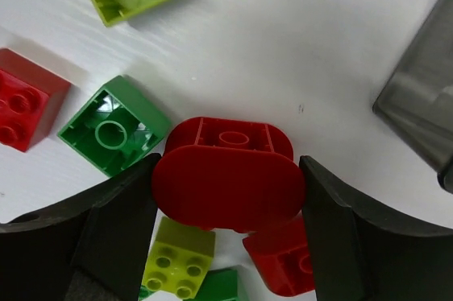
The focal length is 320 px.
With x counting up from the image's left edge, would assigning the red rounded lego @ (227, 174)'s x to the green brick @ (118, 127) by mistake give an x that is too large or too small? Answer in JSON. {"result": "too large"}
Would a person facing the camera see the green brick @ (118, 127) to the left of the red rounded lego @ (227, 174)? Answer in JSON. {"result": "no"}
